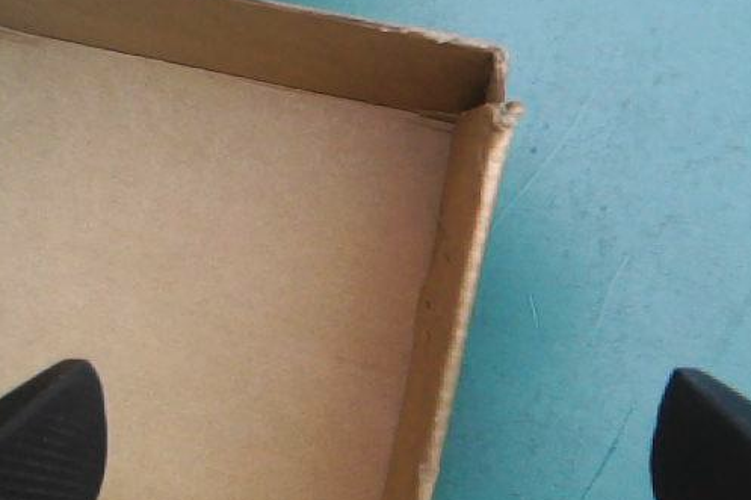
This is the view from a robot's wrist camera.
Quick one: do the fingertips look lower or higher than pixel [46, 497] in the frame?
higher
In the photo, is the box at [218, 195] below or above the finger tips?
above
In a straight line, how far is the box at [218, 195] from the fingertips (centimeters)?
approx. 16.9 cm
